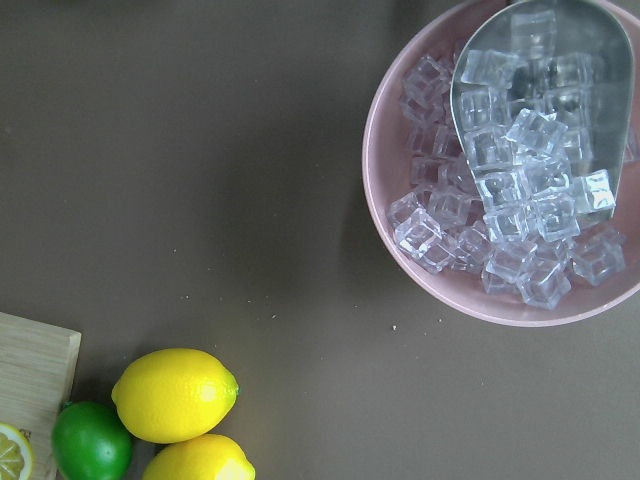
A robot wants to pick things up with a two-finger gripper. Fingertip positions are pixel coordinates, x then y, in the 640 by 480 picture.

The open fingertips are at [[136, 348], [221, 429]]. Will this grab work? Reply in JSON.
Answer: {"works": true}

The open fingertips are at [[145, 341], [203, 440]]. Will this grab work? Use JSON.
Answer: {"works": true}

